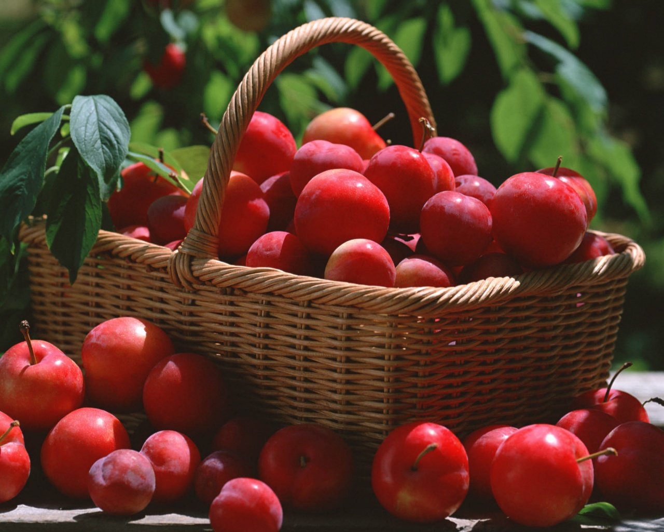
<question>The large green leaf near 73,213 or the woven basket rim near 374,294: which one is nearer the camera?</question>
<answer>the woven basket rim</answer>
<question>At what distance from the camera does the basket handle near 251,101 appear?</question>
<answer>22.7 inches</answer>
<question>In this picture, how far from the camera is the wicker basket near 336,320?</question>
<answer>20.7 inches</answer>
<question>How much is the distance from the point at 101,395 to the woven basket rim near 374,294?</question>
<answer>6.6 inches</answer>
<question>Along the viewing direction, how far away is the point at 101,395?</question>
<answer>22.5 inches</answer>
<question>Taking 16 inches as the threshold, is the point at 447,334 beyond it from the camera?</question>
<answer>yes</answer>
